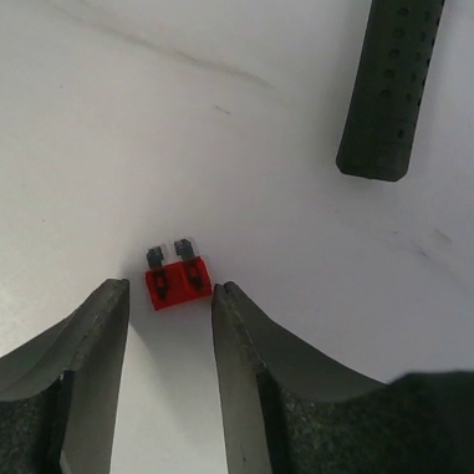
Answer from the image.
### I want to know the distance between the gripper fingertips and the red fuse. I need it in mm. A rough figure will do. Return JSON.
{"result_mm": 7}

